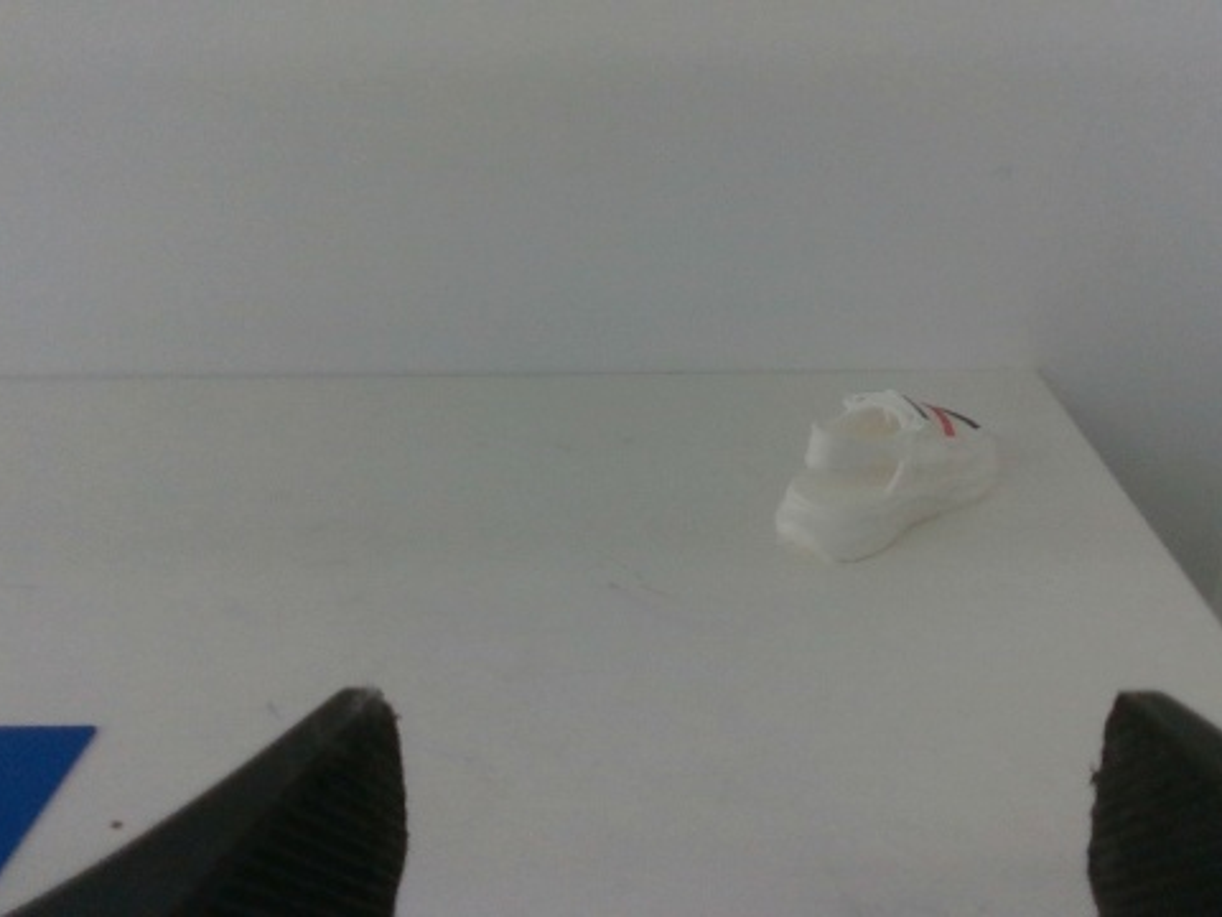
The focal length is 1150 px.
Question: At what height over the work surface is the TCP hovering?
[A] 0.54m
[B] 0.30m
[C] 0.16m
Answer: C

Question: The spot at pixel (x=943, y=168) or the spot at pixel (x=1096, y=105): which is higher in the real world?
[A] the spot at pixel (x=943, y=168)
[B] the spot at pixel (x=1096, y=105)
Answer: B

